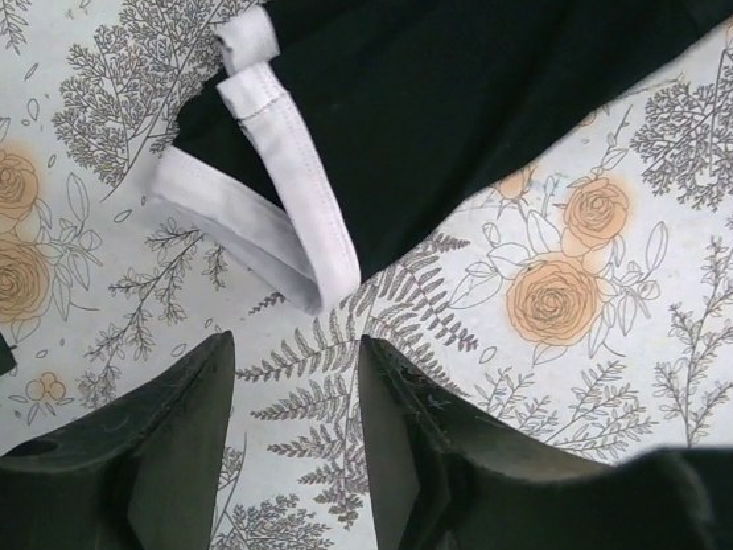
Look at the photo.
Q1. the spot at (180,197) vs the spot at (643,265), which is further away
A1. spot at (643,265)

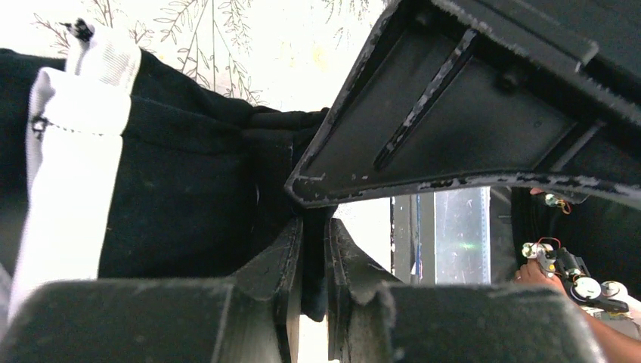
Q2. the spot at (499,195) vs the spot at (286,340), which is further away
A2. spot at (499,195)

